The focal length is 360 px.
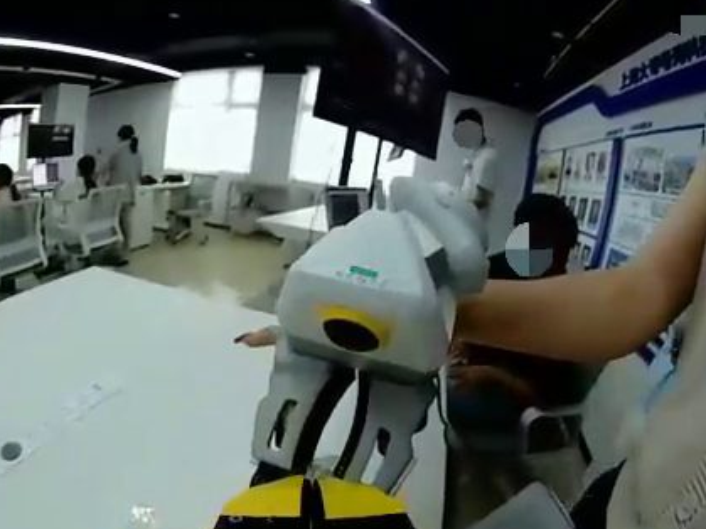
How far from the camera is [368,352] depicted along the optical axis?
142mm

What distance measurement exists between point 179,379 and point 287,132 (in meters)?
4.86

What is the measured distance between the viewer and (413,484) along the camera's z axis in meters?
0.44

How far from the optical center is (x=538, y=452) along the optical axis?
987 millimetres

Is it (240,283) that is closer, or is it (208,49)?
(240,283)

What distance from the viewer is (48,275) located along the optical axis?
90.48 inches

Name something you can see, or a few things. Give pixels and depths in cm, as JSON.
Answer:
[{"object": "white table", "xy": [17, 396], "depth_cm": 37.8}]

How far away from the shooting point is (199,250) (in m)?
4.10

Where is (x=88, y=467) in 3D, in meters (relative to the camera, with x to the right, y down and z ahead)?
(-0.351, 0.264, 0.322)

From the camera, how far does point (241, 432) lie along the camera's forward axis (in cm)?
48.3

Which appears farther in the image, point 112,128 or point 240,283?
point 112,128

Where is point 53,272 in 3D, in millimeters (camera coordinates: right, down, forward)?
(-2649, -32, 2366)

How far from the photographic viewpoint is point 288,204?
496.6 centimetres

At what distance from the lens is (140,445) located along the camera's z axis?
1.295 ft

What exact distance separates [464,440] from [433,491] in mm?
749

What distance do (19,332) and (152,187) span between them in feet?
12.83

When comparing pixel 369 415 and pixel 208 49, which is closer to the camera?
pixel 369 415

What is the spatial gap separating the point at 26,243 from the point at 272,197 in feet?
11.47
